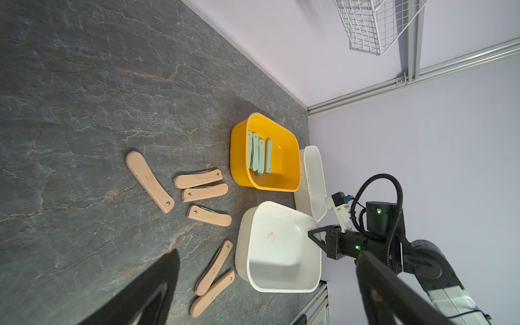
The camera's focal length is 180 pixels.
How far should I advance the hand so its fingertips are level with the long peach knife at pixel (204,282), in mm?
About 135 mm.
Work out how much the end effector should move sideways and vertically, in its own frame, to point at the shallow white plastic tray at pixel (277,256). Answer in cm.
Shift 3.9 cm to the right and 33.5 cm down.
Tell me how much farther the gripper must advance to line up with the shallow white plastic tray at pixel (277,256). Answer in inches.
Still 10.0 in.
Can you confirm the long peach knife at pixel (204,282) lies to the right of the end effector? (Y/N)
N.
